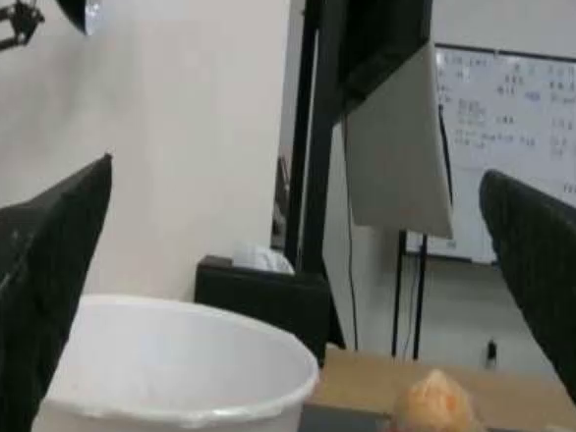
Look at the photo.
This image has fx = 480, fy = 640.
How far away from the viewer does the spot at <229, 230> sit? ~0.83 meters
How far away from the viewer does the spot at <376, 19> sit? ~0.88 meters
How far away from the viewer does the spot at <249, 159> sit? ~0.83 meters
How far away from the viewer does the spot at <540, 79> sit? ~2.89 meters
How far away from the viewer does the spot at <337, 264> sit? ~3.01 meters
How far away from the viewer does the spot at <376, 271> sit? ~3.02 meters
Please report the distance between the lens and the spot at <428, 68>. ~1.69 meters
